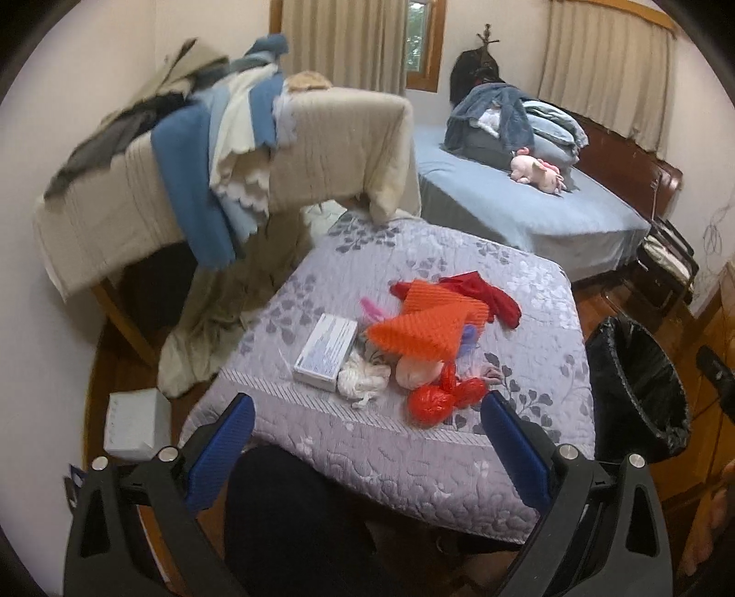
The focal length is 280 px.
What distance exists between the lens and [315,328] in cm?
39.2

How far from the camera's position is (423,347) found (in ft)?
0.981

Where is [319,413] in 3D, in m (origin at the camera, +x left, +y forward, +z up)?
(0.060, 0.336, -0.126)

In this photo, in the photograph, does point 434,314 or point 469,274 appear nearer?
point 434,314

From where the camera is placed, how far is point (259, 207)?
0.509m

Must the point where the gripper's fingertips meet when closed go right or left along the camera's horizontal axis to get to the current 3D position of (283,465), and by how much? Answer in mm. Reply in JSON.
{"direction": "left", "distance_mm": 101}

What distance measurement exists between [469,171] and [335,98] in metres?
0.896

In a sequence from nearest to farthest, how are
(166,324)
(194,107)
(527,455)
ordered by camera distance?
(527,455) < (194,107) < (166,324)

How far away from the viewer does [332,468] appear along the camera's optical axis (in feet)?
0.971

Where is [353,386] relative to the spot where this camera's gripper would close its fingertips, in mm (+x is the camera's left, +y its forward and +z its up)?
(17, 200, -54)

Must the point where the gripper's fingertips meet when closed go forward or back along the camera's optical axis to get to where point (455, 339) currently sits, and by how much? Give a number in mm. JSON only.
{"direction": "forward", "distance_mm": 171}

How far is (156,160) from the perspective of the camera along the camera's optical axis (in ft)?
1.288

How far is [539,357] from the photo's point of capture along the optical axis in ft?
1.334

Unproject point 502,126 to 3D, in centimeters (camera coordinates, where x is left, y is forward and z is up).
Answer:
(-74.3, 116.3, 102.1)

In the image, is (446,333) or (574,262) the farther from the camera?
(574,262)

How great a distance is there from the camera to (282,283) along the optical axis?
47.65 inches

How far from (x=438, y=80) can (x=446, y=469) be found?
322.0 cm

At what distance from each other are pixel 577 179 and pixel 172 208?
2428 mm

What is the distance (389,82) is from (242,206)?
7.995ft

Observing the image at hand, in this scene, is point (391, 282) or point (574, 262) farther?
point (574, 262)

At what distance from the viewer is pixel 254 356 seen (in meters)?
0.387

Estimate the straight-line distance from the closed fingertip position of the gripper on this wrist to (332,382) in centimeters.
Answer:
21.9

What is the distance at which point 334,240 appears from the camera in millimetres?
594

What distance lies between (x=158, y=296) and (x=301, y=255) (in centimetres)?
77.4

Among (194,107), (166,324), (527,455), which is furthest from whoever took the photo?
(166,324)

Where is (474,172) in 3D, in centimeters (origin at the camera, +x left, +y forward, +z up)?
(-51.4, 115.9, 67.4)

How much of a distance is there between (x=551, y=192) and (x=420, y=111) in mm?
1911
